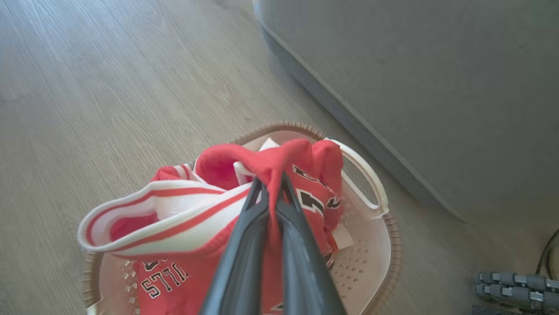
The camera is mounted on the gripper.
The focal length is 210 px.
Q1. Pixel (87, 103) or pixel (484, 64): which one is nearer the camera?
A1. Pixel (484, 64), I think.

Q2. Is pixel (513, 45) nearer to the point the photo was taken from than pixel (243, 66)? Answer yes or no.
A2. yes

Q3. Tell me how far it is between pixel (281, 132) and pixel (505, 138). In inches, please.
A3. Best guess: 10.2 inches.

